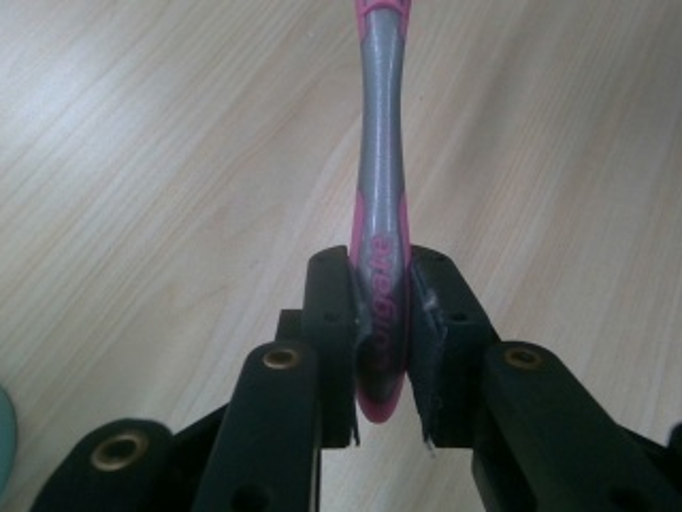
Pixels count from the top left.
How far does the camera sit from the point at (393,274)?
approximately 8.2 cm
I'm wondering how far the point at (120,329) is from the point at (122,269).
approximately 2.6 cm
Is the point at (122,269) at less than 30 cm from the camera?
yes
